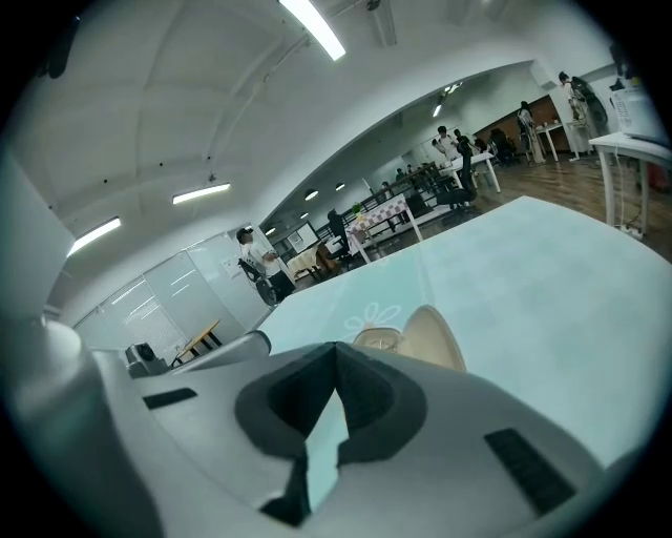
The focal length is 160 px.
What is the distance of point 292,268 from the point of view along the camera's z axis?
3.21m

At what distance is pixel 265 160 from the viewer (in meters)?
3.21

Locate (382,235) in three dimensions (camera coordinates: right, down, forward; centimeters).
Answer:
(100.2, -64.2, 330.9)

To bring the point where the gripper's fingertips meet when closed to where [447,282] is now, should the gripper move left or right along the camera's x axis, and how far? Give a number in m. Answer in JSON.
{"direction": "right", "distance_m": 0.234}

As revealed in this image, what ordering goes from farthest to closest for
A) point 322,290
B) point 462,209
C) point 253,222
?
point 253,222
point 462,209
point 322,290

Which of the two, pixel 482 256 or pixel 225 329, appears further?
pixel 225 329

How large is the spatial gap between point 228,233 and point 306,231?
230.9cm

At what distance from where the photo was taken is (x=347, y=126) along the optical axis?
7.784 ft

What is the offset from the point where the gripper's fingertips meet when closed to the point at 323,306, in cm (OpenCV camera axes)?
(-3.5, 8.5, 41.8)

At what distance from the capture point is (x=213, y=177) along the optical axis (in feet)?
6.76

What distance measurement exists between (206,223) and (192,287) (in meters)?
1.58

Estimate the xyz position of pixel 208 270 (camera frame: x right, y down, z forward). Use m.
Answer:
(-2.796, 0.109, 2.919)

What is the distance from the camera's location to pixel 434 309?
7.10 inches

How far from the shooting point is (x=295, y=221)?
544.8 centimetres

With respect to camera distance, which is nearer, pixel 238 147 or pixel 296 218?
pixel 238 147

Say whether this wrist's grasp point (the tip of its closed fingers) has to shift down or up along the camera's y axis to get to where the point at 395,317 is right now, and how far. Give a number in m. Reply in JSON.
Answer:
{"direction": "down", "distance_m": 0.050}

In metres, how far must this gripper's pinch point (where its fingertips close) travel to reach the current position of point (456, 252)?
0.40

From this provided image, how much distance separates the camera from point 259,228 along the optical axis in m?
4.34

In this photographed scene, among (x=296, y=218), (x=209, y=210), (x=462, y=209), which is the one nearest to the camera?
(x=462, y=209)

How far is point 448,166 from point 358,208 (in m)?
2.00

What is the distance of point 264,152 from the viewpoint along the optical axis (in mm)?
3101

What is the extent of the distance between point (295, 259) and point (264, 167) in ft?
8.15

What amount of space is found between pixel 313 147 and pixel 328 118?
25.62 inches

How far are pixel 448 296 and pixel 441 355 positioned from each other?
13.9 centimetres

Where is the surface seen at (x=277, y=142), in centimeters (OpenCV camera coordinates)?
(-129.8, -273.6, 287.9)

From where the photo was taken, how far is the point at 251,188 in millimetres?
3775

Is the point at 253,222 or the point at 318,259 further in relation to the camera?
the point at 253,222
